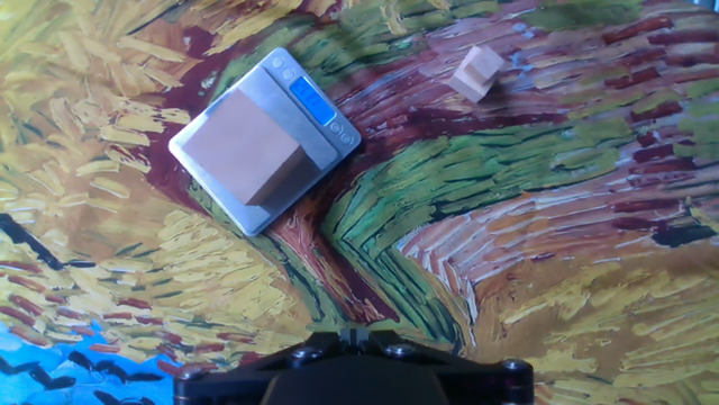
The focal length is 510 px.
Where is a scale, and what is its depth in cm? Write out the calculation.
Pixel: (278, 84)
Edge pixels: (208, 192), (322, 92)
Size in pixels = sqrt((322 - 208)**2 + (192 - 92)**2) = 152 px
True size ~ 12.5 cm
Depth = focal length * true size / size in pixels = 510 * 12.5 / 152 = 41.9 cm
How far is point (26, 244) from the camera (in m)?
0.422
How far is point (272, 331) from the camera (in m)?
0.422
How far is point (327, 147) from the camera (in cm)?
41.8
